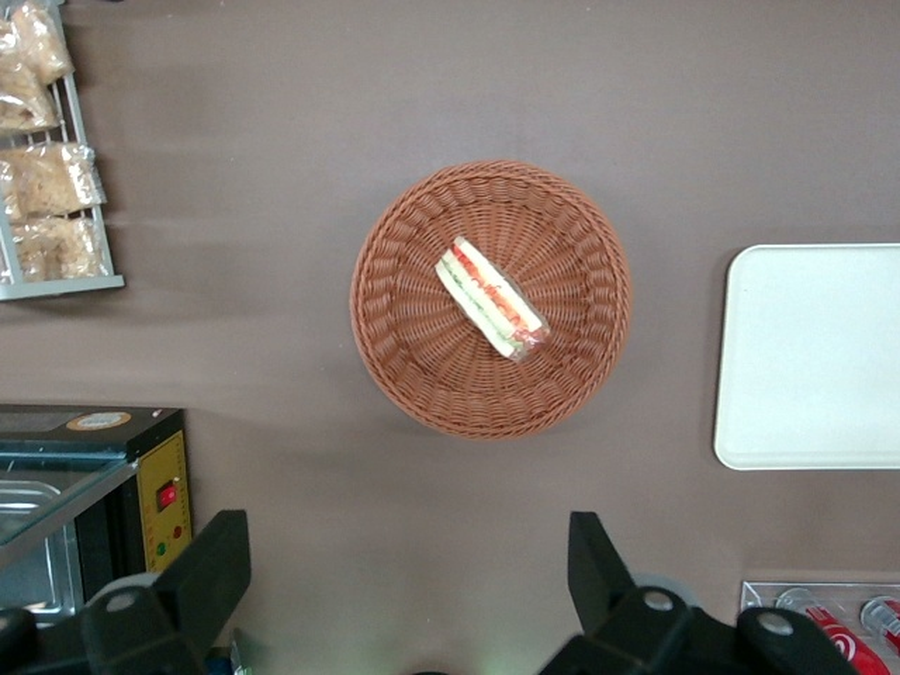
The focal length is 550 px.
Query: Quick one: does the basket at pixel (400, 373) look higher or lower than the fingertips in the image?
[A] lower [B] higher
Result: B
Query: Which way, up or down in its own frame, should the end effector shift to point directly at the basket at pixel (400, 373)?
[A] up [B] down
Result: B
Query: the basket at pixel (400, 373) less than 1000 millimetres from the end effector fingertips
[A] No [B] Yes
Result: B
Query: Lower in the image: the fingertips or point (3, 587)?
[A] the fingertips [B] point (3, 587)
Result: B
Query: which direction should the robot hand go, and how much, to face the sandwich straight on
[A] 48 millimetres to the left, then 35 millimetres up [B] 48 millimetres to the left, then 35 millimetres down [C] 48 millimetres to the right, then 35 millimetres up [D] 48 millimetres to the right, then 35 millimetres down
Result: C
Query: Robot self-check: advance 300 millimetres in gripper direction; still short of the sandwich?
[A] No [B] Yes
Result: B
